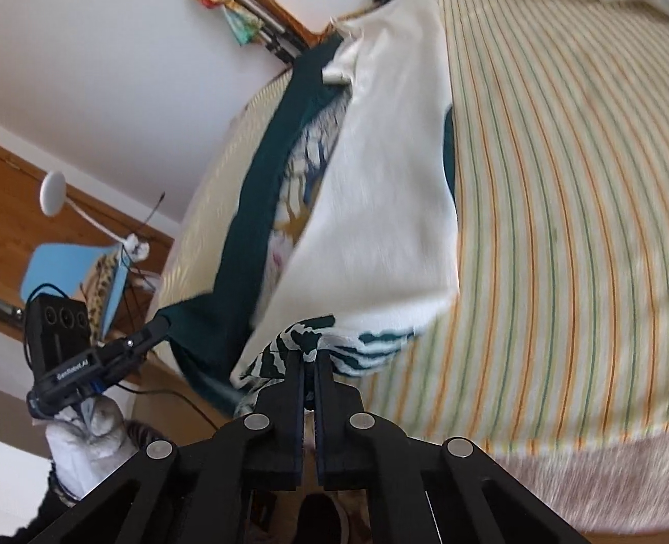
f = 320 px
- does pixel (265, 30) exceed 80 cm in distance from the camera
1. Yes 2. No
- 2
